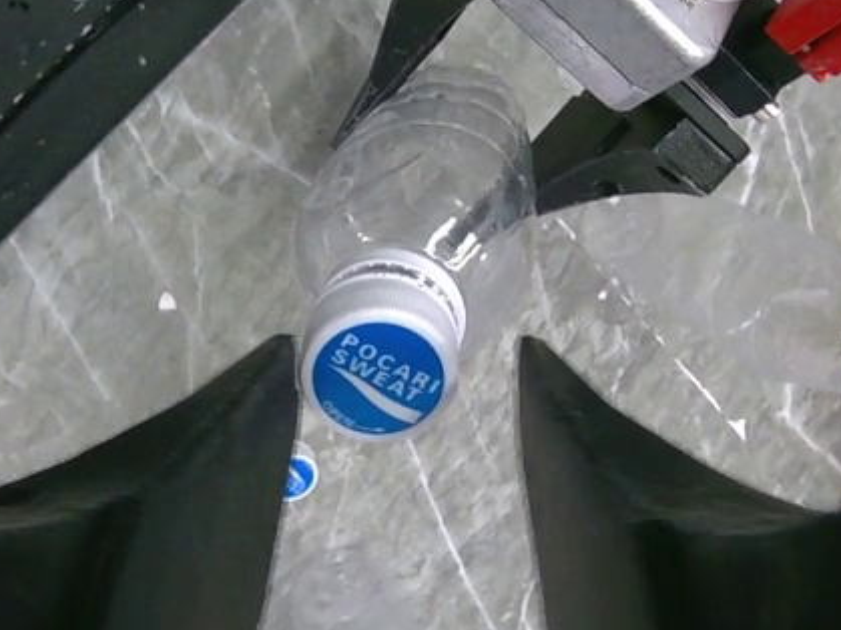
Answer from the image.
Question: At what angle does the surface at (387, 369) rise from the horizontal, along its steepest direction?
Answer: 19°.

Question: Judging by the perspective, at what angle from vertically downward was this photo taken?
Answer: 29°.

